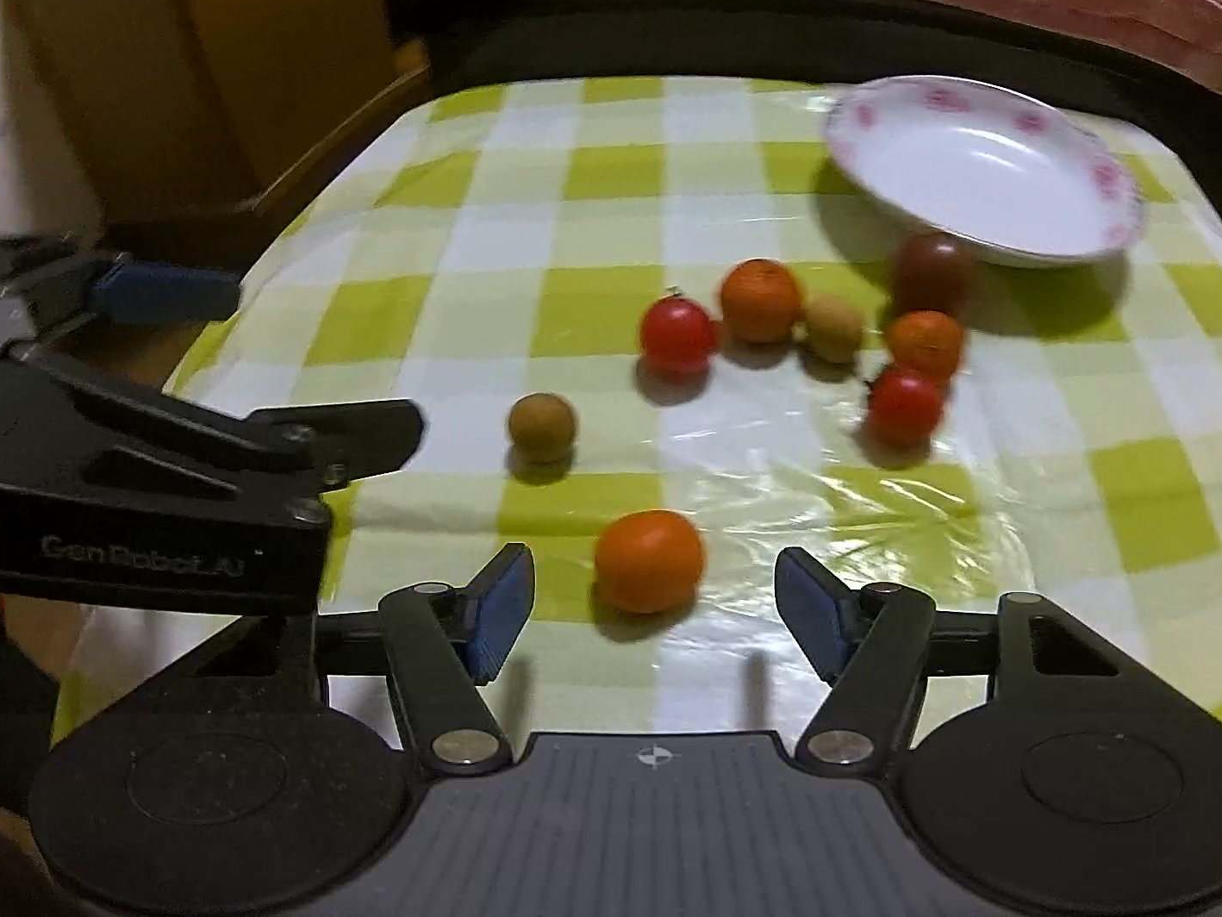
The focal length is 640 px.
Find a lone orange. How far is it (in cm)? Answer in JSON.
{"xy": [648, 560], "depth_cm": 17.1}
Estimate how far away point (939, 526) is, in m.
0.20
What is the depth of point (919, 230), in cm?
25.5
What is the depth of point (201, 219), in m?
0.65
